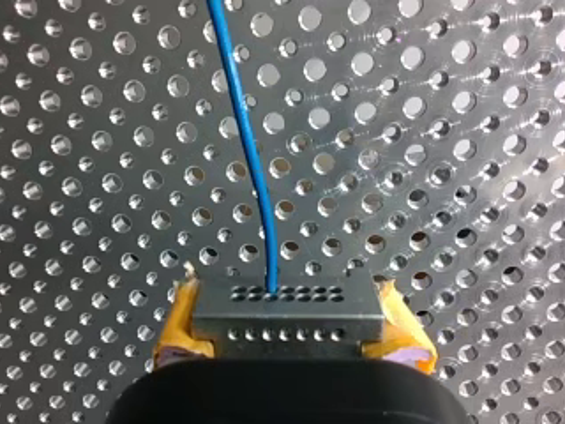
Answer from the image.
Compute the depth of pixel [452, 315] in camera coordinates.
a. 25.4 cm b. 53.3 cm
a. 25.4 cm
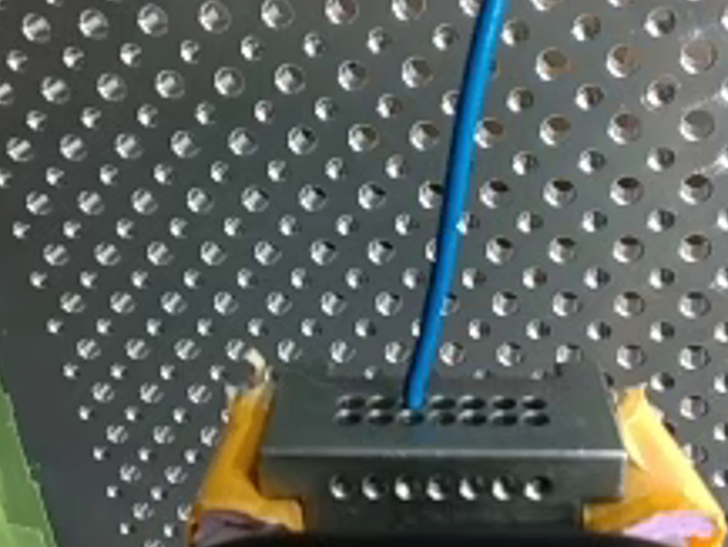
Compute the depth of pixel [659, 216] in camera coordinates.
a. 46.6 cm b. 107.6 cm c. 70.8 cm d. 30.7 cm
d. 30.7 cm
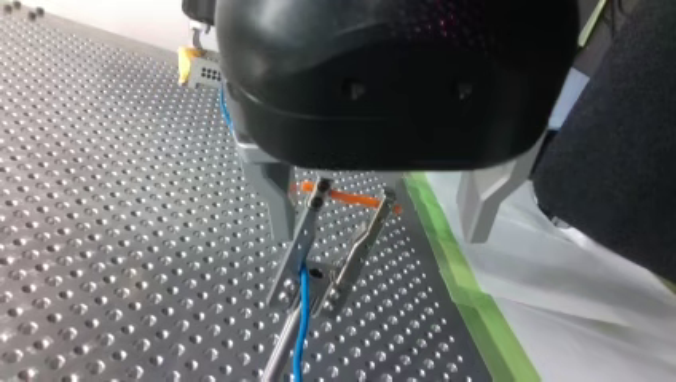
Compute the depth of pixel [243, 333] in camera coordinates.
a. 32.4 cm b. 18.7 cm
a. 32.4 cm
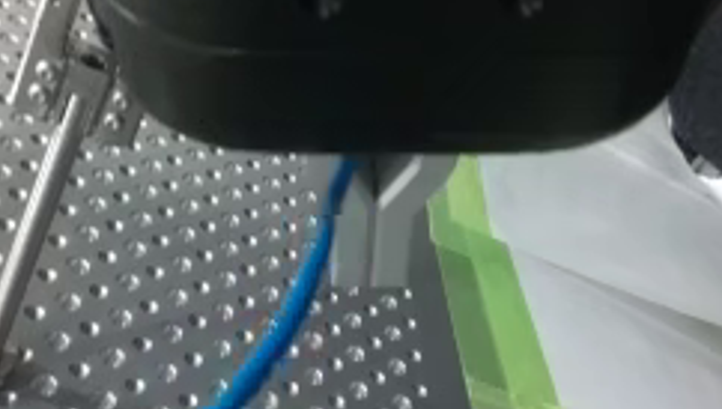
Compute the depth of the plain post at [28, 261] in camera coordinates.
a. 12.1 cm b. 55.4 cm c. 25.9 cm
c. 25.9 cm
